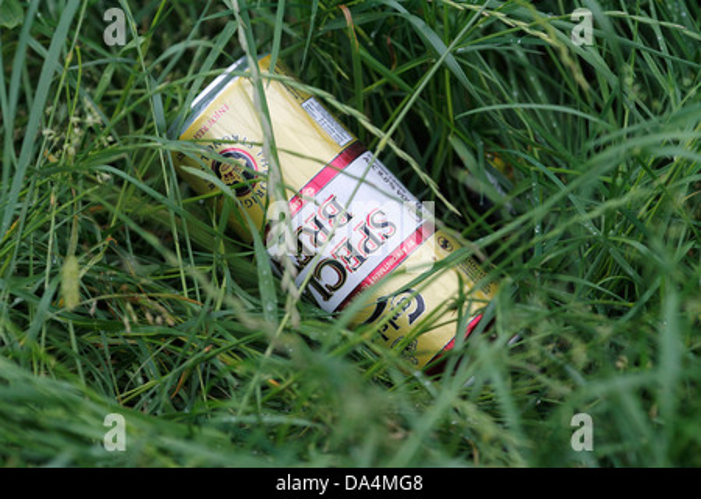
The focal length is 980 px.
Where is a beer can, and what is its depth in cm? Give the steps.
Pixel: (332, 212)
Edge pixels: (204, 91), (466, 334)
Span in pixels = sqrt((466 - 204)^2 + (334 - 91)^2) = 357 px
True span: about 16.1 cm
Depth = focal length * true span / span in pixels = 980 * 16.1 / 357 = 44.2 cm
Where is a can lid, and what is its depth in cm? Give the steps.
Pixel: (212, 92)
Edge pixels: (178, 136), (245, 56)
Span in pixels = sqrt((245 - 178)^2 + (136 - 56)^2) = 104 px
True span: about 4.7 cm
Depth = focal length * true span / span in pixels = 980 * 4.7 / 104 = 44.3 cm
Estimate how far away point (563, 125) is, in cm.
50.4
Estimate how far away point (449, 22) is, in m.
0.463
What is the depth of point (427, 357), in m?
0.439
